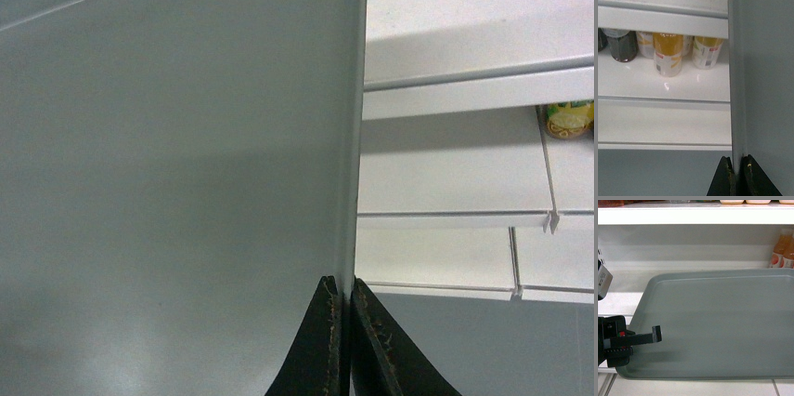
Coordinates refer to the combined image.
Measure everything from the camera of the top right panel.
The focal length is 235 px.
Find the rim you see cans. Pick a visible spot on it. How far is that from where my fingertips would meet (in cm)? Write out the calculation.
Where the fingertips would meet: pixel (735, 164), depth: about 10.0 cm
Rim you see cans: pixel (668, 51), depth: about 47.8 cm
Forward = object depth - fingertip depth = 47.8 - 10.0 = 37.8 cm
Right of the fingertips: about -10.3 cm
Down from the fingertips: about -14.5 cm
Distance = sqrt(forward^2 + right^2 + down^2) = sqrt(37.8^2 + (-10.3)^2 + (-14.5)^2) = 41.8 cm
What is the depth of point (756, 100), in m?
0.11
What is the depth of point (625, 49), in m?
0.53
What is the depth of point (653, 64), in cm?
56.7
